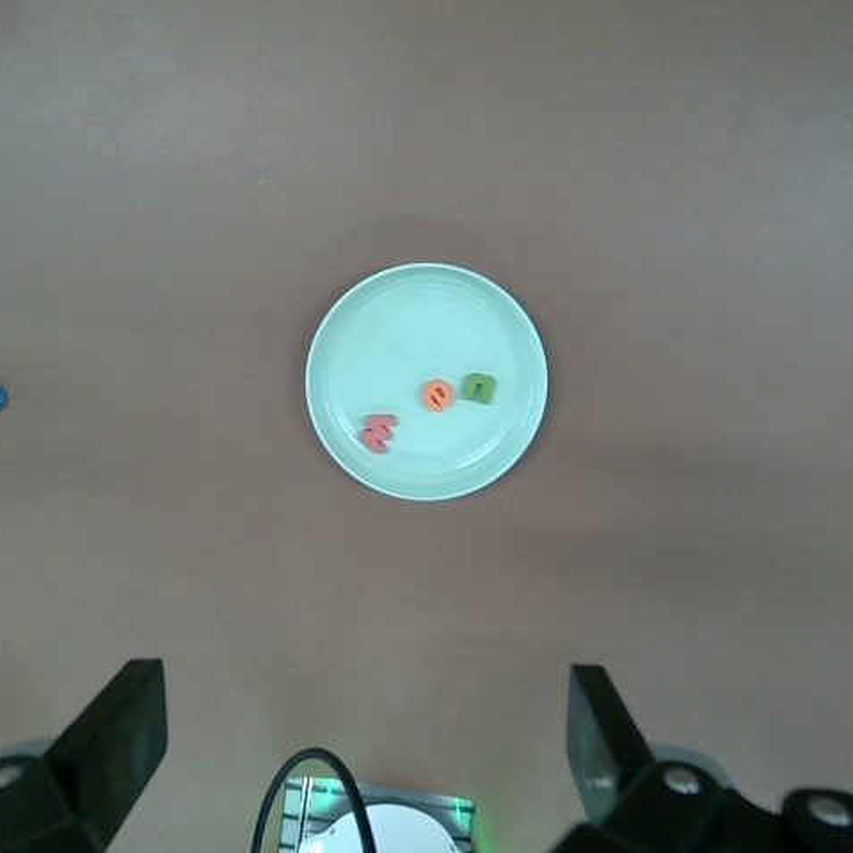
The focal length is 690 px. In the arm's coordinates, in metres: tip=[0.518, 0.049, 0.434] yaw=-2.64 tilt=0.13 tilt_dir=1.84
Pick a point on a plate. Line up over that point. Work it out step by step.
Plate: at (420, 324)
Where the gripper would land: (415, 378)
Gap right in the image ≈ 0.006 m
Gap up in the image ≈ 0.046 m
Image right, in the arm's axes = (cos(yaw), sin(yaw)) = (cos(-2.64), sin(-2.64)) = (-0.877, -0.481)
Image up, in the arm's axes = (-sin(yaw), cos(yaw)) = (0.481, -0.877)
Move = gap right * image right + gap up * image up = 0.006 * (-0.877, -0.481) + 0.046 * (0.481, -0.877) = (0.017, -0.043) m
Goal = tip + move = (0.518, 0.049) + (0.017, -0.043) = (0.535, 0.006) m
Length of the move = sqrt(0.017^2 + (-0.043)^2) = 0.046 m
Already lined up (within 0.02 m)? 0.046 >= 0.02, so no
